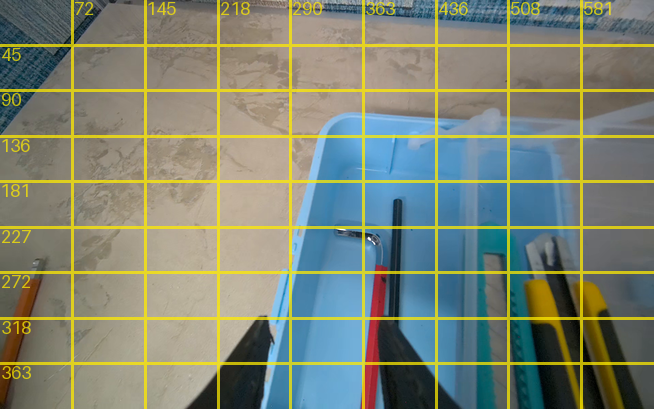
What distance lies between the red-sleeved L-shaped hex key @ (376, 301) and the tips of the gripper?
Approx. 4.4 in.
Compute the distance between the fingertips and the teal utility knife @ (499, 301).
Approx. 3.6 in.
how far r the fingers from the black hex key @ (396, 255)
Approx. 5.0 in.
